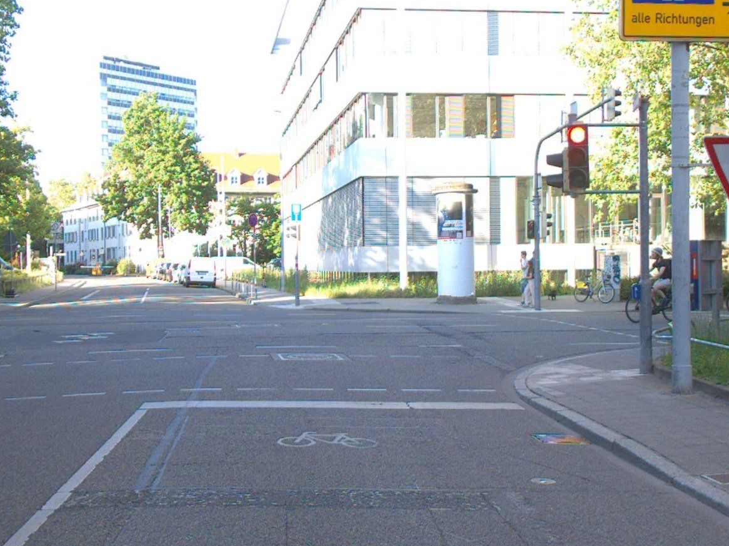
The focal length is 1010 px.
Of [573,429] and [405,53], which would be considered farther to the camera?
[405,53]

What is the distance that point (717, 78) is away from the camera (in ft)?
113

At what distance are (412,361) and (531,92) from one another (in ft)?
113

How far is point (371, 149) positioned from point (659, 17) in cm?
3604

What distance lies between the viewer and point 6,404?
11808mm

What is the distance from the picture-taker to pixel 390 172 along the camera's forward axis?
47162 millimetres

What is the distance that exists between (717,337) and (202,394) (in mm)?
6882

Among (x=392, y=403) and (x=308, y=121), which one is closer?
(x=392, y=403)

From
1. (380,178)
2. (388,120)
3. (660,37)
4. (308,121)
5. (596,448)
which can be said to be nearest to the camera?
(596,448)

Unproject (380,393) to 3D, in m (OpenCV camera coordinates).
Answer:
(0.19, 1.41, 12.45)

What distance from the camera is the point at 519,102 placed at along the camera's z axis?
158 feet

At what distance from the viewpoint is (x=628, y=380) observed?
1280 centimetres

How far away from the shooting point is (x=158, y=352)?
1749 cm

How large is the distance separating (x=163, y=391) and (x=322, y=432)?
3543 mm

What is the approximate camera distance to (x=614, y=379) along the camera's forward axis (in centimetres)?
1312

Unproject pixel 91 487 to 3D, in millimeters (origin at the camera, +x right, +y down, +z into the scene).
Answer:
(-1923, 1439, 7056)

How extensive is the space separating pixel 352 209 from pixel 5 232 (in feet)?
69.2

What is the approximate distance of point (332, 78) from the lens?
57385 millimetres

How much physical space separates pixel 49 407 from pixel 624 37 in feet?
24.7

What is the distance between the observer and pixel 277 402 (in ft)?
37.3

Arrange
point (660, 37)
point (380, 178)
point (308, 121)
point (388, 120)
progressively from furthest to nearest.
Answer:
point (308, 121)
point (388, 120)
point (380, 178)
point (660, 37)

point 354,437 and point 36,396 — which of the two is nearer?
point 354,437

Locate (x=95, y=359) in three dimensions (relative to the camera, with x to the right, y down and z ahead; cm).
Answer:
(-450, 138, 1675)
